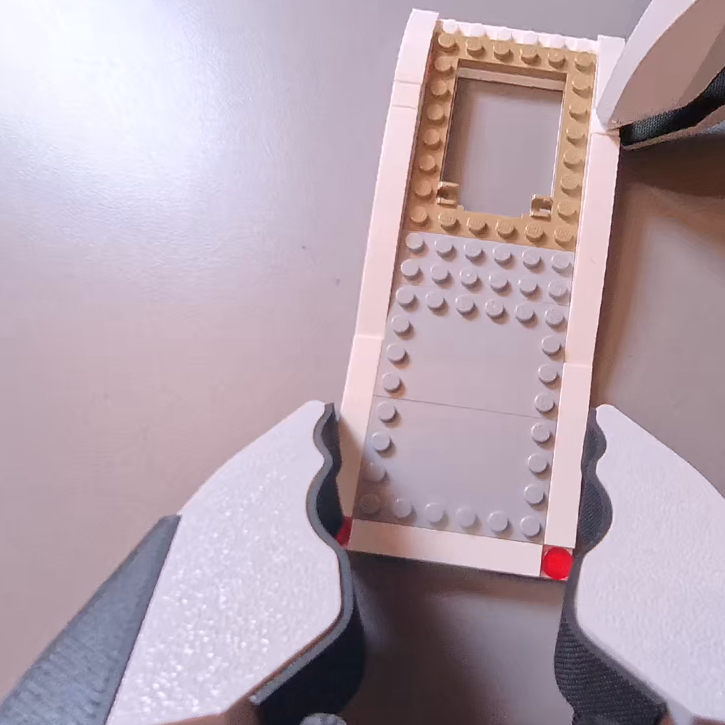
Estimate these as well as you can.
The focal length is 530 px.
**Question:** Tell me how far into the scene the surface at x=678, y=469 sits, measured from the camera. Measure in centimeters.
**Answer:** About 9.0 centimetres.

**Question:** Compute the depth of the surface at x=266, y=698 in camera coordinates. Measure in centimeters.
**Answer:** I'd say 6.1 centimetres.

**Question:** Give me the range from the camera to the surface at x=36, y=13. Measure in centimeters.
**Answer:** The surface at x=36, y=13 sits about 20.7 centimetres away.

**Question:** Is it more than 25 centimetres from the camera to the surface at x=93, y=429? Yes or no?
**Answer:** no

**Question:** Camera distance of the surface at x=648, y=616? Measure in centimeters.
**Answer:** 6.2 centimetres, roughly.

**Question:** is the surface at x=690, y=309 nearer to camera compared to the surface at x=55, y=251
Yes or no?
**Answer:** yes

